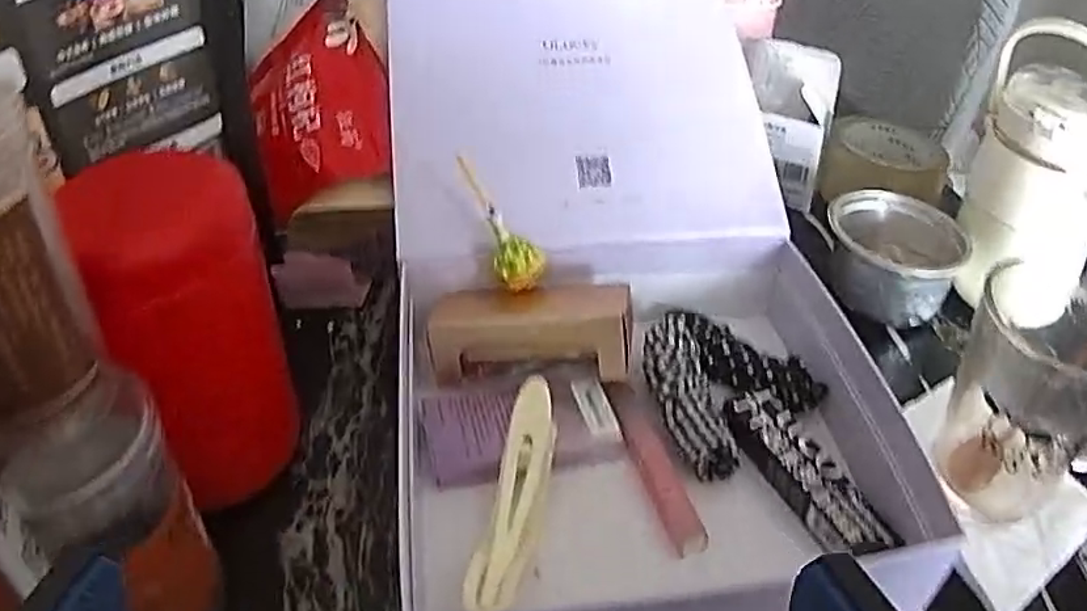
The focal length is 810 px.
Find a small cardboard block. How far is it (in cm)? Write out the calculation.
Pixel: (533, 329)
Opposite edges: (426, 332), (631, 332)
Size in pixels = 631 - 426 = 205 px
Actual size: about 10.0 cm
Depth = focal length * actual size / size in pixels = 810 * 10.0 / 205 = 39.5 cm
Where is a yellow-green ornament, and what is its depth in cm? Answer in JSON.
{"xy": [519, 260], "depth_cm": 40.6}
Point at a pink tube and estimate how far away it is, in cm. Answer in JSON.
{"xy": [661, 476], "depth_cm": 35.3}
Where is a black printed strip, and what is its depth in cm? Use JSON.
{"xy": [804, 476], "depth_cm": 33.6}
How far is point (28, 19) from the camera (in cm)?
32.4
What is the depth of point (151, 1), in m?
0.361
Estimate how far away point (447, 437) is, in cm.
37.6
